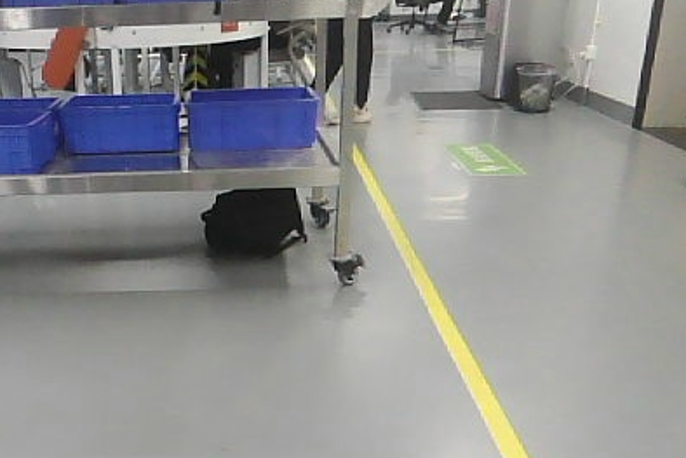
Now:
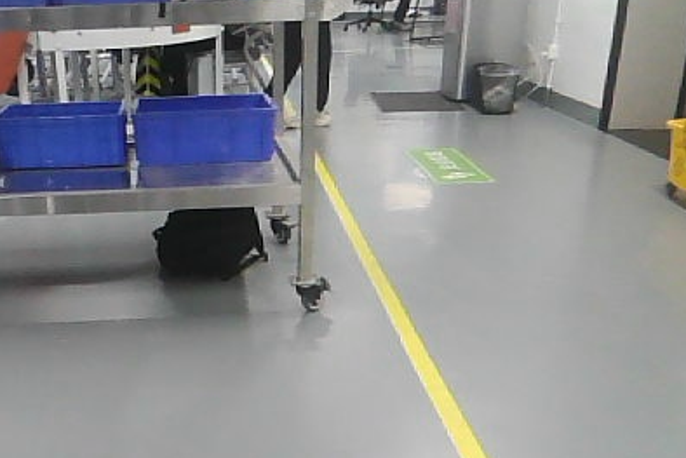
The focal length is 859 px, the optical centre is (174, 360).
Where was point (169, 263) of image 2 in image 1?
[215, 242]
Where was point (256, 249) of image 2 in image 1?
[297, 231]
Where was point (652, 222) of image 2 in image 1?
[676, 211]
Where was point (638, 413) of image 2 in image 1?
[642, 373]
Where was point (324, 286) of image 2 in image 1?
[359, 262]
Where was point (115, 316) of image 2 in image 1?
[167, 286]
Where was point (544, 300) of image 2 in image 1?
[565, 278]
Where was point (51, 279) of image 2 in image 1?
[107, 255]
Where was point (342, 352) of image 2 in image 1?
[373, 319]
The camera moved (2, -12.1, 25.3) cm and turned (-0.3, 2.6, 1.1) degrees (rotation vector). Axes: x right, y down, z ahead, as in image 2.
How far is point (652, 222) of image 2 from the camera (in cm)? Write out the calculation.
Match in image 1: (676, 211)
Lens distortion: small
Without the rotation = (676, 211) rotated by (0.3, -2.6, -1.1) degrees = (623, 201)
Shift in x = 623 − 652 = -29 px
Pixels from centre = 623 − 174 = 449 px
Depth = (focal length × move right − pixels from centre × move ahead) / shift = (859 × 2 − 449 × 25.3) / (-29) = (1718 − 11359.7) / (-29) = -9641.7 / (-29) = 332.5 cm
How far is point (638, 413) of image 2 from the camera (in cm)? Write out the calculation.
Match in image 1: (642, 373)
Lens distortion: small
Without the rotation = (642, 373) rotated by (0.3, -2.6, -1.1) degrees = (593, 360)
Shift in y = 360 − 413 = -53 px
Pixels from centre = 360 − 360 = 0 px
Depth = (focal length × move down − pixels from centre × move ahead) / shift = (859 × (-12.1) − 0 × 25.3) / (-53) = (-10393.9 − 0) / (-53) = -10393.9 / (-53) = 196.1 cm
